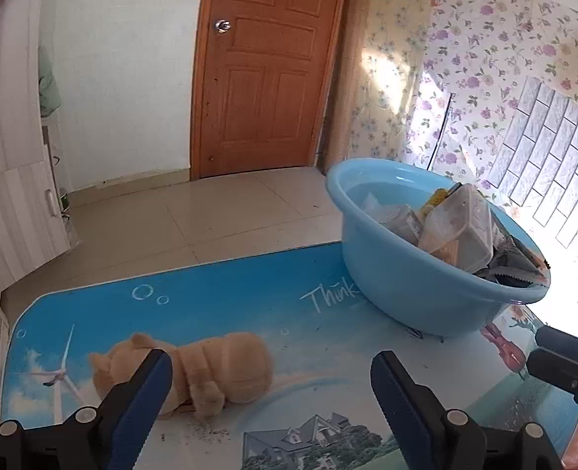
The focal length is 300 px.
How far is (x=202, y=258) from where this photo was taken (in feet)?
3.787

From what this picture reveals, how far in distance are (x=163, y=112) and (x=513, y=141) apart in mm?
1710

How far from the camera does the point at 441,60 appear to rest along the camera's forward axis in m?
1.263

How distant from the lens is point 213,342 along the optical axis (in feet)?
0.556

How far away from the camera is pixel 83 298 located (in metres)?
0.230

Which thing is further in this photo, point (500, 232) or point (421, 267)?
point (500, 232)

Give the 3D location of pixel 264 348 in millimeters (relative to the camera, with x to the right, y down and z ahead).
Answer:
(-15, 69, 175)

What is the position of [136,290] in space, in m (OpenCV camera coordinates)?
(-0.141, 0.049, 0.252)

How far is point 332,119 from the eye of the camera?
1.924 metres

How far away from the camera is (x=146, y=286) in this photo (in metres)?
0.258

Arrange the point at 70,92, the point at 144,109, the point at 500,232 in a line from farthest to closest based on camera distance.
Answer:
the point at 144,109, the point at 70,92, the point at 500,232

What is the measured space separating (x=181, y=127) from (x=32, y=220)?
963 millimetres

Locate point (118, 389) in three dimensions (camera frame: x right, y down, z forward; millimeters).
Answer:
(-52, 46, 73)

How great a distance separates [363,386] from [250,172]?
1.791 m

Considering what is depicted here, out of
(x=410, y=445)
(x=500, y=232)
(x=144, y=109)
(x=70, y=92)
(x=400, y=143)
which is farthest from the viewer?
(x=400, y=143)

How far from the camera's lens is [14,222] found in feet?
2.120

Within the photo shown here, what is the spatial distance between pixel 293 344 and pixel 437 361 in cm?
13.4

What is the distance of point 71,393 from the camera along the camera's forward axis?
0.500 feet

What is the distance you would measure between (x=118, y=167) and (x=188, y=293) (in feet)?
4.745

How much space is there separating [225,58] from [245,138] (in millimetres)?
511

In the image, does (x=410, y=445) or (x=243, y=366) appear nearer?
(x=410, y=445)

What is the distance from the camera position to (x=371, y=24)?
1527 mm

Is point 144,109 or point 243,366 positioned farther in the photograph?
point 144,109
